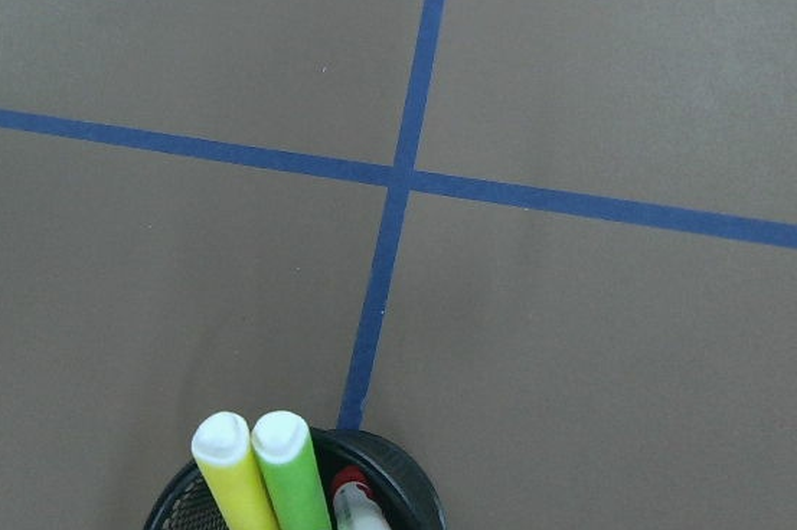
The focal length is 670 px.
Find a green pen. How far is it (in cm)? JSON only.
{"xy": [283, 444], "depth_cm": 17.3}
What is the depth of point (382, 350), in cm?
29.2
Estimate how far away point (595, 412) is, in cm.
26.9
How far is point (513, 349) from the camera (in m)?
0.28
